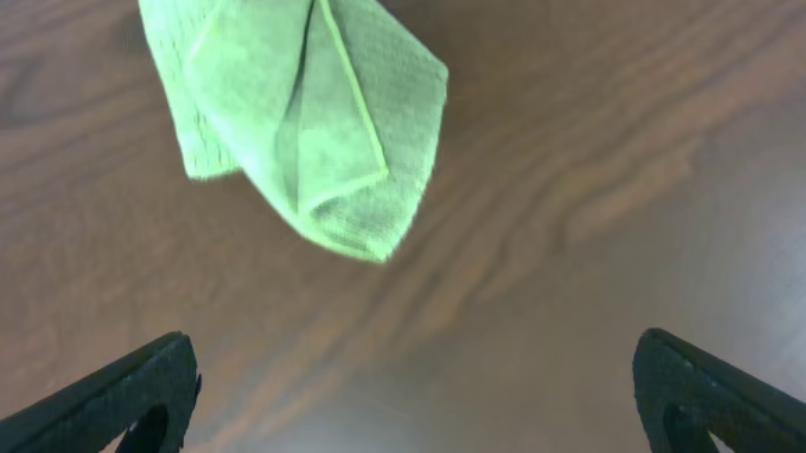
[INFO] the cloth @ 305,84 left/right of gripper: Left.
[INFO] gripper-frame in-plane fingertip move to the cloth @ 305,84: Left 0.065 m and up 0.020 m.
